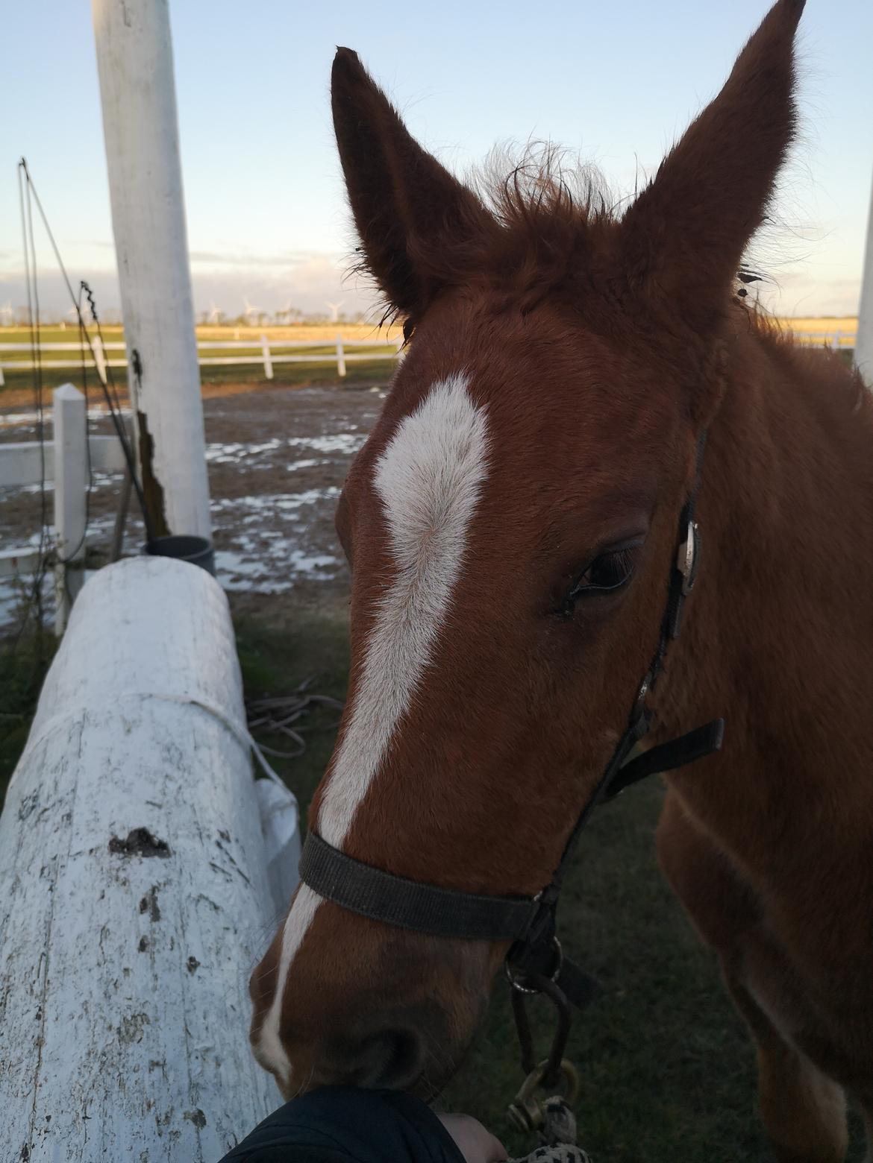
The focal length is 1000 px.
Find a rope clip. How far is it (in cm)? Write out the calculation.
Pixel: (536, 1102)
Edge pixels: (511, 1123), (571, 1064)
Apparent size = √((571 - 511)² + (1123 - 1064)²) = 84 px
Real size ≈ 5.6 cm
Depth = focal length × real size / apparent size = 1000 × 5.6 / 84 = 66.7 cm
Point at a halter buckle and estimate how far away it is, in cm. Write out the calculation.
Pixel: (689, 558)
Edge pixels: (685, 597), (692, 521)
Apparent size = √((692 - 685)² + (597 - 521)²) = 76 px
Real size ≈ 4.6 cm
Depth = focal length × real size / apparent size = 1000 × 4.6 / 76 = 60.5 cm
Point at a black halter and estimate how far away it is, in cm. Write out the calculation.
Pixel: (542, 906)
Edge pixels: (436, 934), (701, 436)
Apparent size = √((701 - 436)² + (934 - 436)²) = 564 px
Real size ≈ 33.5 cm
Depth = focal length × real size / apparent size = 1000 × 33.5 / 564 = 59.4 cm
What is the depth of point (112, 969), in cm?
71.4
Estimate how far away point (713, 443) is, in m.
0.648
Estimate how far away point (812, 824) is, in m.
0.685
